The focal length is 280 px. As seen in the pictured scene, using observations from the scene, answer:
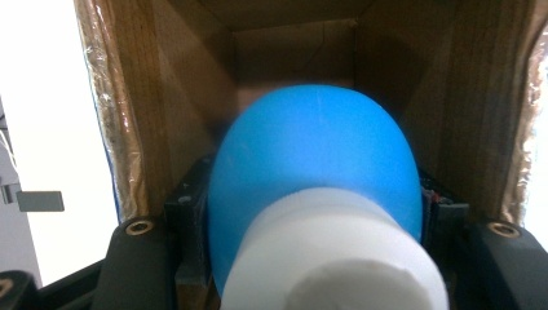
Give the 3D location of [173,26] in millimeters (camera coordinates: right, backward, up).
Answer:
(-37, -104, 48)

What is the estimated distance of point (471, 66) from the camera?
8.0cm

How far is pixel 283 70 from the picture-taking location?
0.718ft

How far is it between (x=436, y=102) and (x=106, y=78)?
0.338 feet

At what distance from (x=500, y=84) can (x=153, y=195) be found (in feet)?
0.303

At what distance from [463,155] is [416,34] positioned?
0.056 meters

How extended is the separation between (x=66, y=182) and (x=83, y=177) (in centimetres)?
1.9

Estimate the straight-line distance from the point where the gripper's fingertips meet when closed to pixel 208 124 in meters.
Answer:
0.056

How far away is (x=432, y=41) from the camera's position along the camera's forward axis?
10.0 cm

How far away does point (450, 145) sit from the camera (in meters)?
0.089

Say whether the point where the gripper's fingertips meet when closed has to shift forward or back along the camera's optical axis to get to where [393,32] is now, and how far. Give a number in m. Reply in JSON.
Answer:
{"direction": "forward", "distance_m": 0.022}

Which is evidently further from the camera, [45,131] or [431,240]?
[45,131]

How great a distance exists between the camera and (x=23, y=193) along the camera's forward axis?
0.279m

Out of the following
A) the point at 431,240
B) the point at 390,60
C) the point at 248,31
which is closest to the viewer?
the point at 431,240

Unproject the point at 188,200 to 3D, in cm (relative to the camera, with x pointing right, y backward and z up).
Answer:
(-2.1, -6.9, -1.1)

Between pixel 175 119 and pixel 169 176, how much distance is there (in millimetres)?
28

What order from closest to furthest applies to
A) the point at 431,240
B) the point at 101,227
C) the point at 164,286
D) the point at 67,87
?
the point at 164,286 < the point at 431,240 < the point at 67,87 < the point at 101,227

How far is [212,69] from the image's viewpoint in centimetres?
15.5

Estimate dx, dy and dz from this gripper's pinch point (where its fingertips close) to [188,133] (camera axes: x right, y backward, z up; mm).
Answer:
(-40, 14, 15)

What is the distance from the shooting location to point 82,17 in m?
0.063

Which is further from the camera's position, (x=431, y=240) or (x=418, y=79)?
(x=418, y=79)

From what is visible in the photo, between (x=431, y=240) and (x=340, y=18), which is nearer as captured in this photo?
(x=431, y=240)

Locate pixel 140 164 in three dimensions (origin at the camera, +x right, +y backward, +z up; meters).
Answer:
(-0.037, -0.078, -0.003)

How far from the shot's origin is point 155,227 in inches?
2.51

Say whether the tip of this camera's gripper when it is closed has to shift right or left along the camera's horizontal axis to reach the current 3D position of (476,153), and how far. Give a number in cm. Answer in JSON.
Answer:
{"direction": "right", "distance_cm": 4.8}

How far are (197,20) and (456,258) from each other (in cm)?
13.6

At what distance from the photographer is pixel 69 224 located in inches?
11.17
